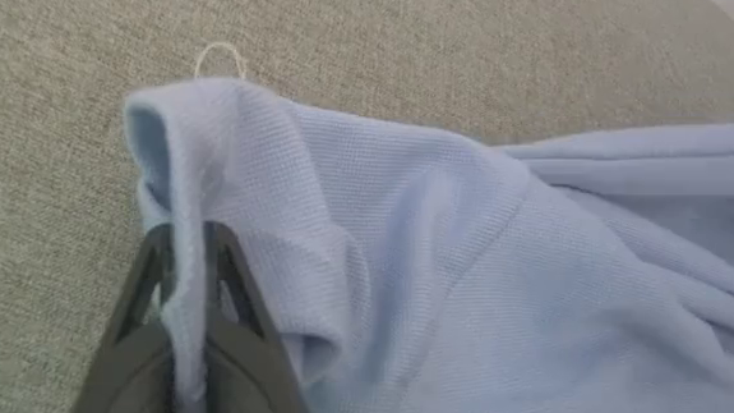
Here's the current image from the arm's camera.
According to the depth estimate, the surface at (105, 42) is 15.5 cm from the camera.
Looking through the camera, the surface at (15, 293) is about 12.8 cm away.
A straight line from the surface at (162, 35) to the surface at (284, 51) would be 4.0 cm long.
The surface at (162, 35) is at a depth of 16.7 cm.
